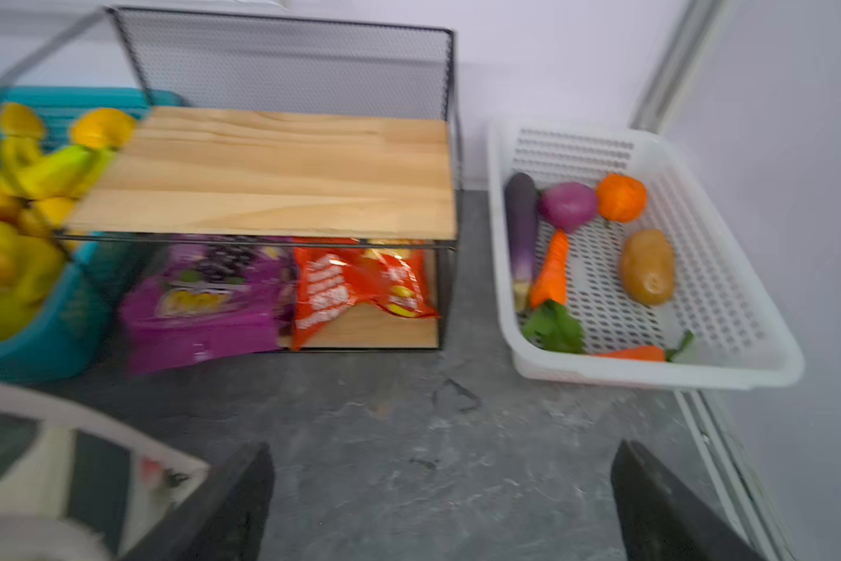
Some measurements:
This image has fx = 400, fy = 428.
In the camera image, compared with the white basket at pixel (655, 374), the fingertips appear lower.
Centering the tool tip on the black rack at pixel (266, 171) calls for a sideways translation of 5.7 inches to the left.
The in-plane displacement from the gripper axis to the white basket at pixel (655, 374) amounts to 6.8 inches to the right and 5.8 inches down.
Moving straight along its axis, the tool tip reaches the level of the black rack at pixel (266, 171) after 10.5 inches.
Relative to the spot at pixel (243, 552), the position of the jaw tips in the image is higher.
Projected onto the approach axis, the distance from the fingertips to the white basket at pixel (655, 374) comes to 6.9 inches.
